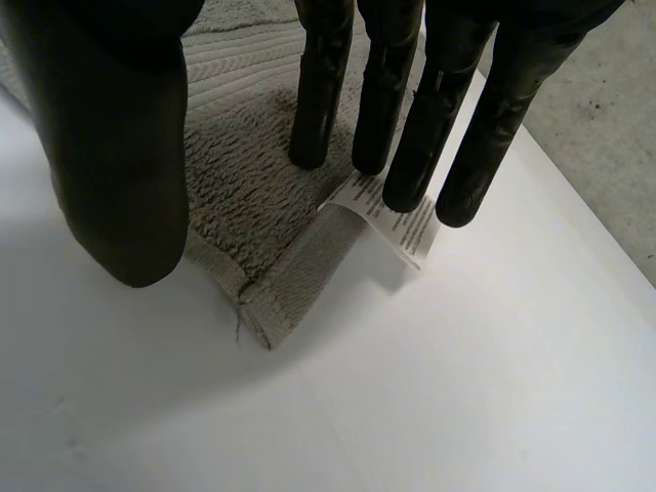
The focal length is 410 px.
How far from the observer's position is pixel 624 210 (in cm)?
49.9

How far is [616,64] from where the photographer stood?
479 mm

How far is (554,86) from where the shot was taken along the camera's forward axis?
52.4 cm

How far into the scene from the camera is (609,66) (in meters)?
0.484

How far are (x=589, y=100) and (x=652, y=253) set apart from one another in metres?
0.204

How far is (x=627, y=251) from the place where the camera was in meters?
0.505

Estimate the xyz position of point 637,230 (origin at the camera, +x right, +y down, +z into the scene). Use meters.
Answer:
(0.387, -0.015, 0.495)

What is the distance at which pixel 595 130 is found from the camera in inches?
19.88

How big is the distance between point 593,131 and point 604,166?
0.046m

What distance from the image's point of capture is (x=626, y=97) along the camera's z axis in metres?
0.479

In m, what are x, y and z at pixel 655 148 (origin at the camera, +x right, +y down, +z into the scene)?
(0.390, -0.111, 0.471)

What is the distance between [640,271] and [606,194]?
102 mm

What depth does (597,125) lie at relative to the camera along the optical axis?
50.2cm

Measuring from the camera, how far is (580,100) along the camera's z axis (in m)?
0.509

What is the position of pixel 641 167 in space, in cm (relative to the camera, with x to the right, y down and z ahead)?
(38.2, -9.1, 48.2)
